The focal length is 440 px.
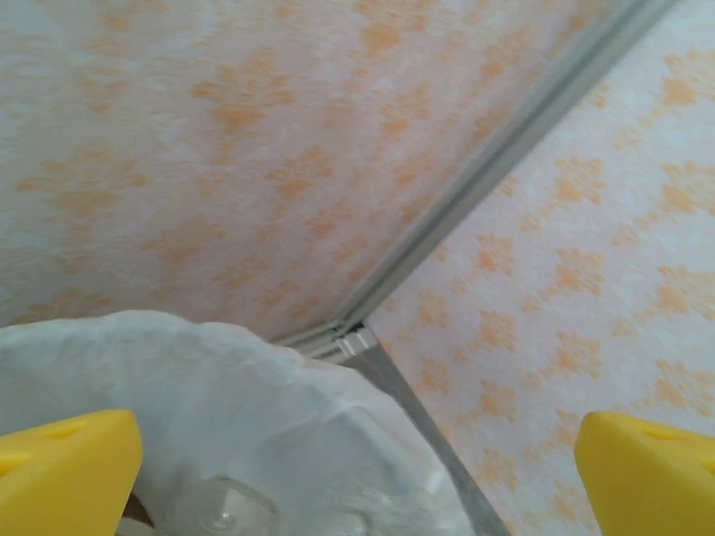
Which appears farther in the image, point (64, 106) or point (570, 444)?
point (570, 444)

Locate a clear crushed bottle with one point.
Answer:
(223, 508)

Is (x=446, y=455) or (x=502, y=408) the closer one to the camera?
(x=502, y=408)

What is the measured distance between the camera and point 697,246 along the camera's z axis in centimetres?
39.3

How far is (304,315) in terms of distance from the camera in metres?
0.606

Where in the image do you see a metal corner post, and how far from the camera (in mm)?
(503, 169), 484 mm

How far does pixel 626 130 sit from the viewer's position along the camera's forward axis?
1.355 ft

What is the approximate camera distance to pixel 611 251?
1.445 ft

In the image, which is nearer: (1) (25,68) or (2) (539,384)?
(1) (25,68)

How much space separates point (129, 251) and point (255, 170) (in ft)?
0.322

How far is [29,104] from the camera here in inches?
6.91

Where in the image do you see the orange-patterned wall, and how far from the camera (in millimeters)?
[223, 134], 249 millimeters

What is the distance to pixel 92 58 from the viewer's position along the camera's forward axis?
0.574 feet

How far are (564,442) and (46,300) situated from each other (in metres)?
0.533

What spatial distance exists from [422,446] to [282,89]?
209 millimetres

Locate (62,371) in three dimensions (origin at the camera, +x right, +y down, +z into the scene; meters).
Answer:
(-0.124, 0.044, 0.186)

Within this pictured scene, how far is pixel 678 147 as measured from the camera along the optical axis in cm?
38.9

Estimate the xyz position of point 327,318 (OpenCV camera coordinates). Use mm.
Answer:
(-37, 76, 669)

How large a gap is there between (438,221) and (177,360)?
0.391 metres

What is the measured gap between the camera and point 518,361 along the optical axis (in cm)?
53.0
